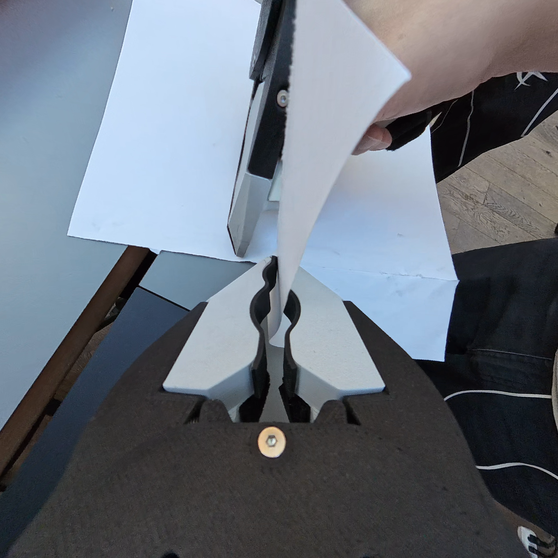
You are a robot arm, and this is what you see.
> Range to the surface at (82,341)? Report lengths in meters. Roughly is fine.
Roughly 0.16 m.
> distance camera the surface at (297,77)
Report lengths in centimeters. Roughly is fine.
The depth is 6 cm.
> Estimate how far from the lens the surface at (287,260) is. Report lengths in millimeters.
About 104 mm.
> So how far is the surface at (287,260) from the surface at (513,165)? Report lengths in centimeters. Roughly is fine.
approx 208 cm
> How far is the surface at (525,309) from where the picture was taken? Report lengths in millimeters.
It's about 296 mm away.
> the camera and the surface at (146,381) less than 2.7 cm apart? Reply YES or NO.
NO
